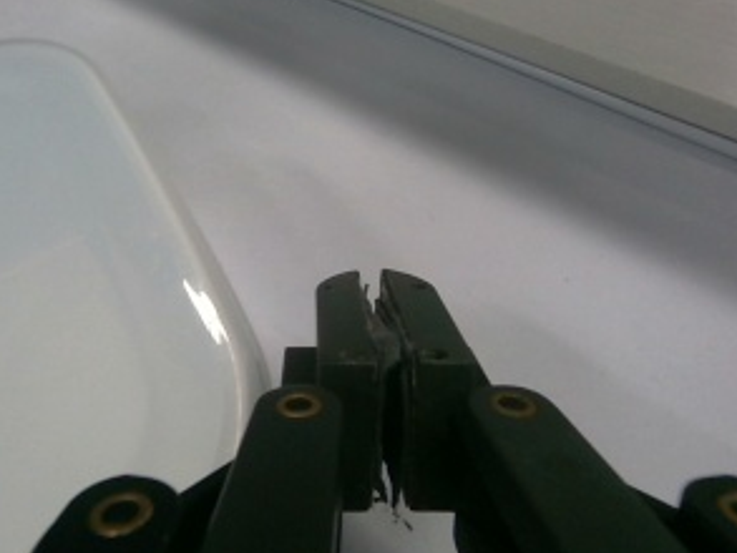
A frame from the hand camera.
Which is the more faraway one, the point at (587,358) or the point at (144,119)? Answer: the point at (144,119)
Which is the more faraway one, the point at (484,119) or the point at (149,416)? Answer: the point at (484,119)
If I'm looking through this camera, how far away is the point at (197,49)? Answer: around 21.0 centimetres
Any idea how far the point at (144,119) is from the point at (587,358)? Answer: around 16.4 centimetres
